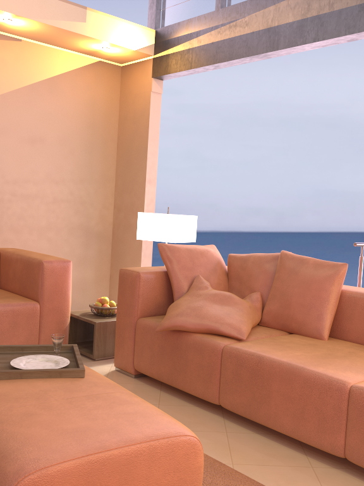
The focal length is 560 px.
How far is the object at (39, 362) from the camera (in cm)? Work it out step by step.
Endpoints: (10, 362), (69, 361)
True size ≈ 25.0 cm
Apparent size = sqrt((69 - 10)^2 + (362 - 361)^2) = 59 px
Distance from the camera = focal length * true size / apparent size = 560 * 25.0 / 59 = 237.3 cm
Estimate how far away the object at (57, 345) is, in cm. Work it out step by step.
Endpoints: (62, 334), (56, 354)
True size ≈ 9.5 cm
Apparent size = sqrt((62 - 56)^2 + (354 - 334)^2) = 21 px
Distance from the camera = focal length * true size / apparent size = 560 * 9.5 / 21 = 253.3 cm
